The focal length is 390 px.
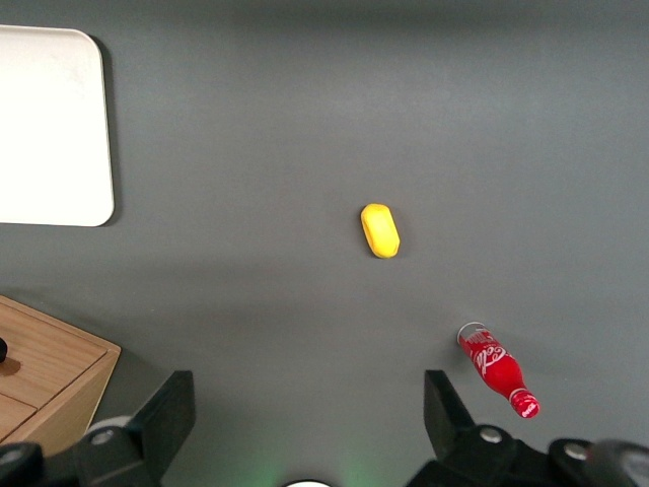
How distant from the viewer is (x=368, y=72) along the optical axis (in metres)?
0.54

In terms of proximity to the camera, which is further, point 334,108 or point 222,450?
point 222,450

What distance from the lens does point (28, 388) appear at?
0.48 meters

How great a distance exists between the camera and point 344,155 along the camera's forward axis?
22.28 inches

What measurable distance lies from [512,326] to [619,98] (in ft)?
1.21

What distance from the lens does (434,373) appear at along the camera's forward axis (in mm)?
132

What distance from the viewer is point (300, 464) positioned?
686mm

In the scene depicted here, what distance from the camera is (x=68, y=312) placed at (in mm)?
615

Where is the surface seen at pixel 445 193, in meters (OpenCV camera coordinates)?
(0.173, -0.075, 0.581)

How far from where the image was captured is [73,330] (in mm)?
612

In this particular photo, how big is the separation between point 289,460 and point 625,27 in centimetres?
84.2

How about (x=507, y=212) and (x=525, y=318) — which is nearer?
(x=507, y=212)

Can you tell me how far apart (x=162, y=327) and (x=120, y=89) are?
359mm

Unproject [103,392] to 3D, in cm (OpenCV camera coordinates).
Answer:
(-37.0, 24.4, 63.6)

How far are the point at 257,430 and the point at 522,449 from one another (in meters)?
0.66

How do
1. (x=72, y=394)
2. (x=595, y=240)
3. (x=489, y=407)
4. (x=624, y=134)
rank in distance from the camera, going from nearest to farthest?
(x=72, y=394) → (x=624, y=134) → (x=595, y=240) → (x=489, y=407)

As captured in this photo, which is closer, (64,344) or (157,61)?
(157,61)

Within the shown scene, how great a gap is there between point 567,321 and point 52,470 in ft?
2.32

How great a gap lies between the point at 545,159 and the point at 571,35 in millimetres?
169

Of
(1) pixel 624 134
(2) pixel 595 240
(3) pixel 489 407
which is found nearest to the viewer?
(1) pixel 624 134

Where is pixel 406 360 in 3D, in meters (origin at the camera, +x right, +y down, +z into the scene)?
(0.126, 0.192, 0.642)

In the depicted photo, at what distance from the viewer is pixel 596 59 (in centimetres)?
54.1

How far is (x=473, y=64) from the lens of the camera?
540mm
